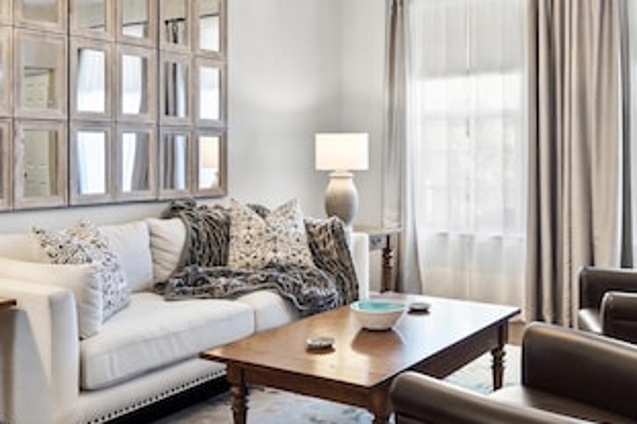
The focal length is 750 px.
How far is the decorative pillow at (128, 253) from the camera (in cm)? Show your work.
Opposite edges: (122, 223), (132, 292)
True size ≈ 35.9 cm
Size in pixels = √((132 − 122)² + (292 − 223)²) = 70 px
Distance = focal length × true size / size in pixels = 750 × 35.9 / 70 = 384.6 cm
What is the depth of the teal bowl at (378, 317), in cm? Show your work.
Opposite edges: (350, 307), (407, 307)
True size ≈ 23.7 cm
Size in pixels = 407 − 350 = 57 px
Distance = focal length × true size / size in pixels = 750 × 23.7 / 57 = 311.8 cm
